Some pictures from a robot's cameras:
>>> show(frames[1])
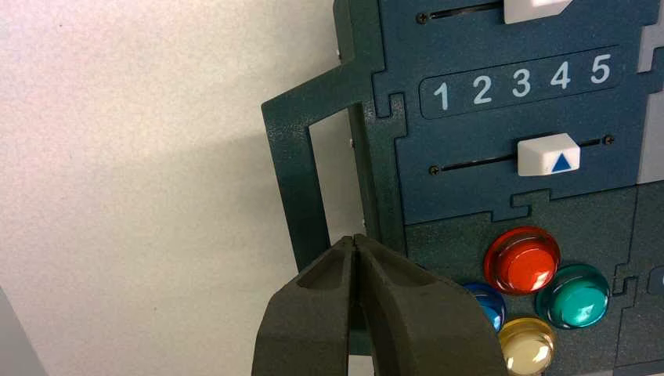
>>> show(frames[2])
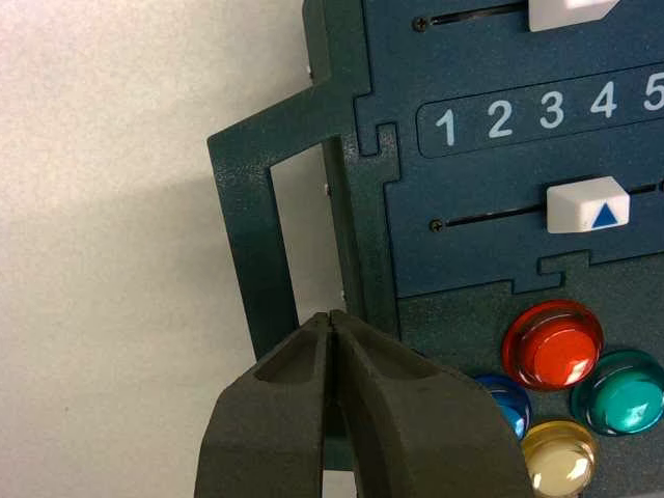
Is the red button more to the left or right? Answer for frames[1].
right
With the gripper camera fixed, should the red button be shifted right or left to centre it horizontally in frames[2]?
left
